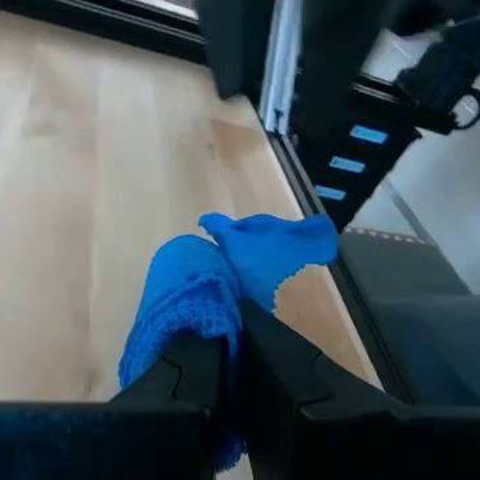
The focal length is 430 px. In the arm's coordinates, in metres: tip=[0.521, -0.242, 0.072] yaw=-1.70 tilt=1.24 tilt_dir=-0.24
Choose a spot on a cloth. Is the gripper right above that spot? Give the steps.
Cloth: pixel (204, 294)
Where the gripper would land: (220, 318)
Gap right in the picture ≈ -0.010 m
Gap up in the picture ≈ -0.007 m (measured in the arm's xy plane; from this camera angle, the point appears above the landing spot)
Picture right, in the arm's axes = (cos(yaw), sin(yaw)) = (cos(-1.70), sin(-1.70)) = (-0.129, -0.992)
Picture up, in the arm's axes = (-sin(yaw), cos(yaw)) = (0.992, -0.129)
Move = gap right × picture right + gap up × picture up = -0.010 × (-0.129, -0.992) + (-0.007) × (0.992, -0.129) = (-0.006, 0.011) m
Goal = tip + move = (0.521, -0.242) + (-0.006, 0.011) = (0.515, -0.231) m
Length of the move = √((-0.006)² + 0.011²) = 0.013 m
Lined up (within 0.02 m)? 0.013 < 0.02, so yes
